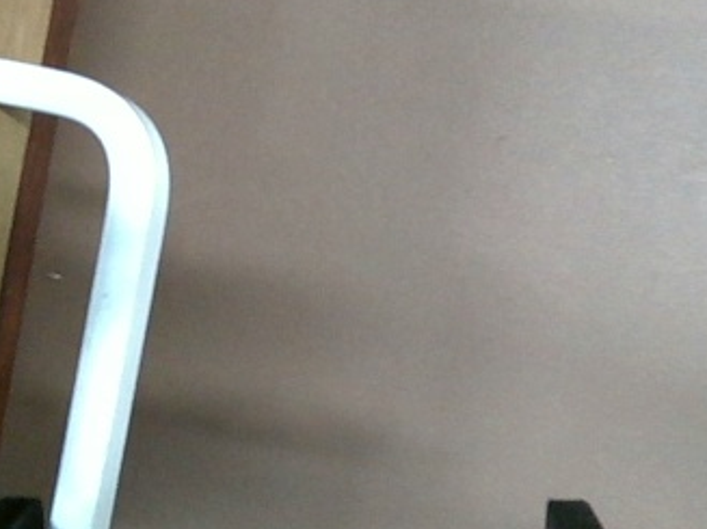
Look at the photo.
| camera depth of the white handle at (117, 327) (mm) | 138 |
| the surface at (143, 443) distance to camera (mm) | 293 |
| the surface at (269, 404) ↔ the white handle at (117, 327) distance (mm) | 154 |
